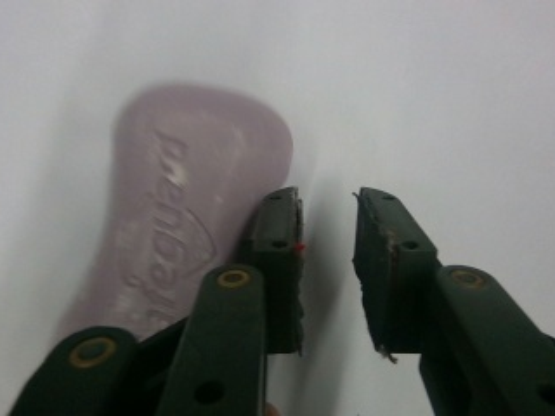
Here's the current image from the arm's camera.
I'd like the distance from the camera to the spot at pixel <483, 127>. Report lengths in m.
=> About 0.131 meters from the camera.
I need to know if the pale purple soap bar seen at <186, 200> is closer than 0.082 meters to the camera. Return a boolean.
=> False
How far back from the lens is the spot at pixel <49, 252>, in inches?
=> Somewhere near 4.9 inches.
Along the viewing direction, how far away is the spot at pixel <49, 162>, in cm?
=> It's about 13.0 centimeters away.
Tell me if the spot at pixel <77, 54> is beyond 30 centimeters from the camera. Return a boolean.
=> False
